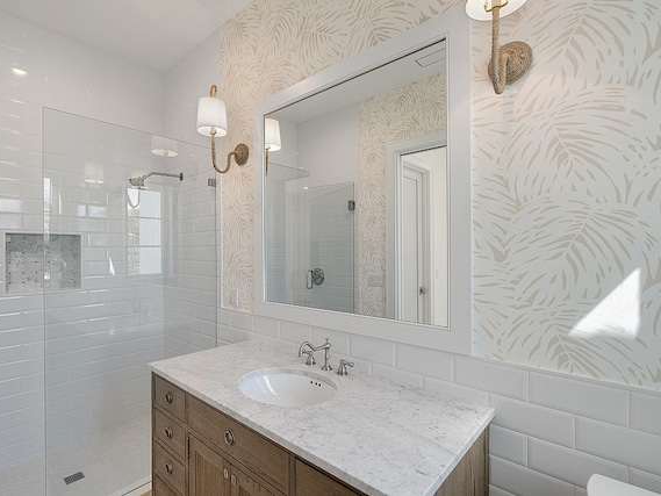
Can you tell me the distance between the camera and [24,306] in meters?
2.17

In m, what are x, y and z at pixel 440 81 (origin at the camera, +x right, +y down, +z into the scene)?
(0.38, -0.58, 1.21)

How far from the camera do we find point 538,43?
3.33 ft

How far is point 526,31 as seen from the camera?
1.03 metres

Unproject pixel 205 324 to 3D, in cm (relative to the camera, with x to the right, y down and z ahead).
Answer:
(-82, 50, 225)

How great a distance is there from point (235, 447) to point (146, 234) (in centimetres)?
155

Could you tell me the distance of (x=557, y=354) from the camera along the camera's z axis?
3.22 feet

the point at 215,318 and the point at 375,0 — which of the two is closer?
the point at 375,0

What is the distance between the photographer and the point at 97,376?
2143 mm

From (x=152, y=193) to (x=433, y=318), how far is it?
74.1 inches

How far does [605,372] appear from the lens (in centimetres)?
91

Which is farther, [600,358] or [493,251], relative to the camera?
[493,251]

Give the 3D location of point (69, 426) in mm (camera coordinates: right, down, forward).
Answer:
(-1538, 1053, 2013)

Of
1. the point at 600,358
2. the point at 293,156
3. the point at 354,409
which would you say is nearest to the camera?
the point at 600,358

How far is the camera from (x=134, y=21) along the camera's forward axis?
2.16 meters

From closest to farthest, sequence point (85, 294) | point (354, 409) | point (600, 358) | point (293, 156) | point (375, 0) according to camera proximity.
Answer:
point (600, 358), point (354, 409), point (375, 0), point (293, 156), point (85, 294)

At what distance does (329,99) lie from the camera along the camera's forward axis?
62.3 inches

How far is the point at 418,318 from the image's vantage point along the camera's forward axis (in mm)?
1256

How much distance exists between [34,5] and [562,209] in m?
2.96

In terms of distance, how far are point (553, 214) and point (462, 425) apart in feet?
2.14

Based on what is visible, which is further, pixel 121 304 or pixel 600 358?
pixel 121 304

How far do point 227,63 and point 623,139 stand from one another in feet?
6.81

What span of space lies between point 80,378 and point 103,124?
5.02 ft
